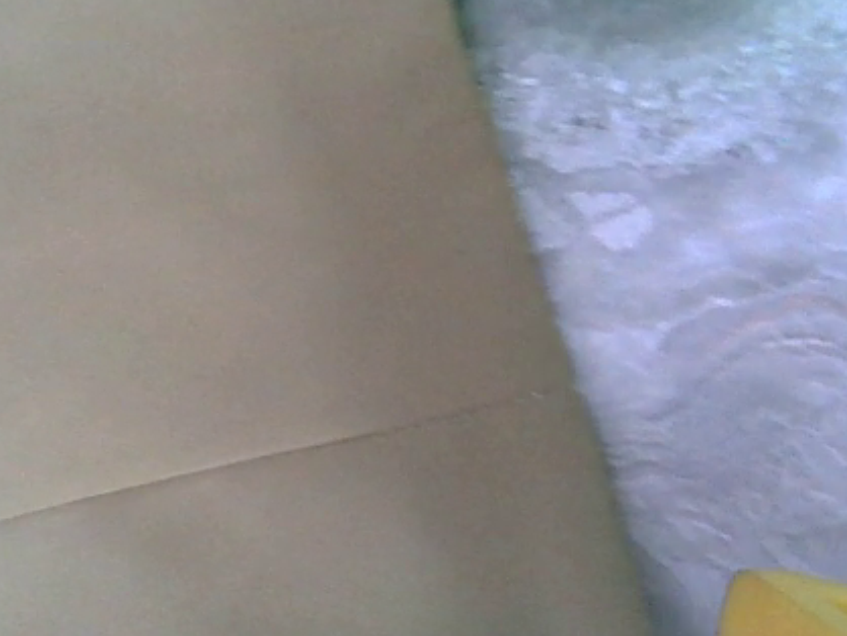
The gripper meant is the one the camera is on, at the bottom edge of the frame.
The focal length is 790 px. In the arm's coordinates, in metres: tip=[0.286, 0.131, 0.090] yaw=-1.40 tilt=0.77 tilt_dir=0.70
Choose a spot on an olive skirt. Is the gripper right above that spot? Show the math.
Olive skirt: pixel (122, 337)
Where the gripper would land: (501, 557)
Gap right in the picture ≈ -0.095 m
Gap up in the picture ≈ 0.054 m
Picture right, in the arm's axes = (cos(yaw), sin(yaw)) = (cos(-1.40), sin(-1.40)) = (0.170, -0.985)
Picture up, in the arm's axes = (-sin(yaw), cos(yaw)) = (0.985, 0.170)
Move = gap right × picture right + gap up × picture up = -0.095 × (0.170, -0.985) + 0.054 × (0.985, 0.170) = (0.037, 0.103) m
New position = tip + move = (0.286, 0.131) + (0.037, 0.103) = (0.323, 0.234) m
Length of the move = √(0.037² + 0.103²) = 0.109 m
Lined up (within 0.02 m)? 0.109 ≥ 0.02, so no
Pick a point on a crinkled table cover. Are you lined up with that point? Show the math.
Crinkled table cover: pixel (768, 337)
Where the gripper would land: (501, 557)
Gap right in the picture ≈ 0.053 m
Gap up in the picture ≈ 0.040 m
Picture right, in the arm's axes = (cos(yaw), sin(yaw)) = (cos(-1.40), sin(-1.40)) = (0.170, -0.985)
Picture up, in the arm's axes = (-sin(yaw), cos(yaw)) = (0.985, 0.170)
Move = gap right × picture right + gap up × picture up = 0.053 × (0.170, -0.985) + 0.040 × (0.985, 0.170) = (0.048, -0.045) m
New position = tip + move = (0.286, 0.131) + (0.048, -0.045) = (0.334, 0.086) m
Length of the move = √(0.048² + (-0.045)²) = 0.066 m
Lined up (within 0.02 m)? 0.066 ≥ 0.02, so no
